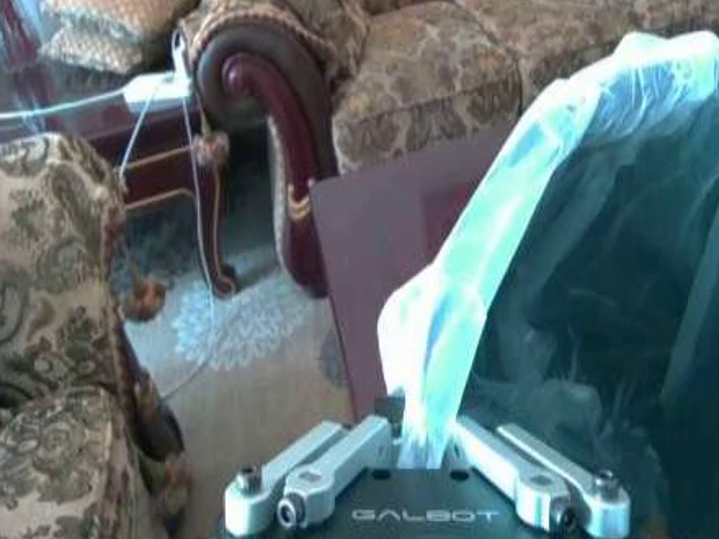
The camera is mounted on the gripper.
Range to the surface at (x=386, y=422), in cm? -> Approx. 19 cm
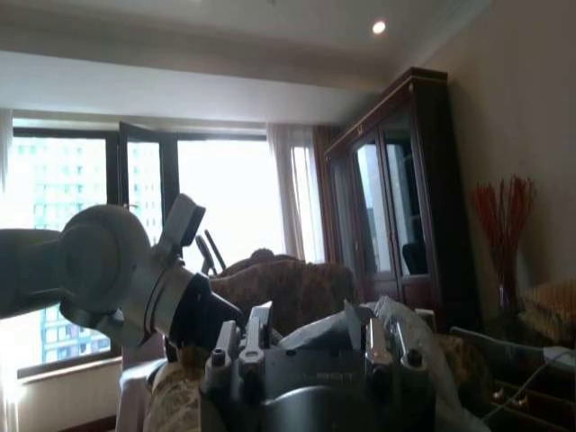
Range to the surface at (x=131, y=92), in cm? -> Approx. 257 cm
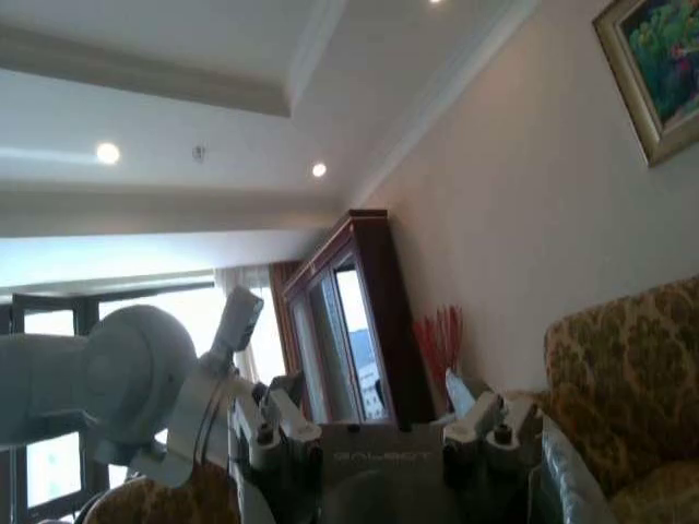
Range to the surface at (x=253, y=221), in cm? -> Approx. 331 cm
